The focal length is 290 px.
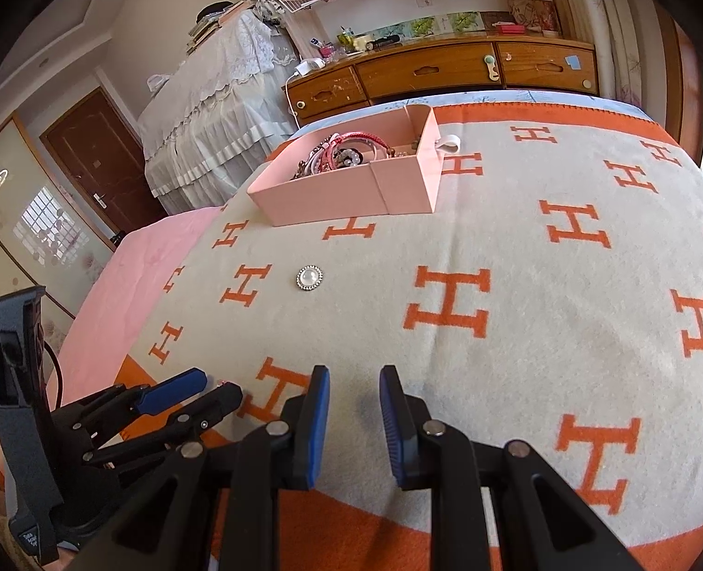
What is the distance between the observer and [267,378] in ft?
0.549

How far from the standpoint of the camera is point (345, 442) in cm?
12.4

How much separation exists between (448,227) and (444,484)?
0.551 feet

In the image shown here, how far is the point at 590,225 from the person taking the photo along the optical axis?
0.138 meters

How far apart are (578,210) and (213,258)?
0.360m

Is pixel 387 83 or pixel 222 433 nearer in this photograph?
pixel 222 433

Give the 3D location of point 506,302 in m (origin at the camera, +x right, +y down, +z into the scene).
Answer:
(0.083, 0.008, 0.136)

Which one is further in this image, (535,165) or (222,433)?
(535,165)

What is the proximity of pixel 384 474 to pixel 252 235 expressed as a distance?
0.264 meters

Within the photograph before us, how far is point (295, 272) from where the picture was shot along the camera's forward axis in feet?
0.727

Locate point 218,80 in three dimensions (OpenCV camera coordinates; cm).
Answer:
(-65.2, -102.5, 101.5)

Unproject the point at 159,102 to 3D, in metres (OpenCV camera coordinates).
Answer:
(-1.316, -1.288, 1.314)

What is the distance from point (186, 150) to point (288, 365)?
67.03 inches

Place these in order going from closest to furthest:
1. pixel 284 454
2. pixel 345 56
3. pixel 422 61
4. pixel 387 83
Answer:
pixel 284 454 < pixel 422 61 < pixel 387 83 < pixel 345 56

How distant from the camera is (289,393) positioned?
15.5 cm

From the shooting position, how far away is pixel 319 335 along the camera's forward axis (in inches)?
6.80

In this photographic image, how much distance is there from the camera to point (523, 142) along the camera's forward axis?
0.222m

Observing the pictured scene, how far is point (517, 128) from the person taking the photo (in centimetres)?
24.1

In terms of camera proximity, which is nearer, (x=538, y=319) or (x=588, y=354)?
(x=588, y=354)

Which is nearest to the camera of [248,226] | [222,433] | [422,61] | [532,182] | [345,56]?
[222,433]

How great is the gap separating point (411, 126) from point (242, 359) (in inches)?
10.93

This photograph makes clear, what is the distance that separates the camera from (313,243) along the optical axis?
0.773 ft

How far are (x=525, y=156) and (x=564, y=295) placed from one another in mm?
157
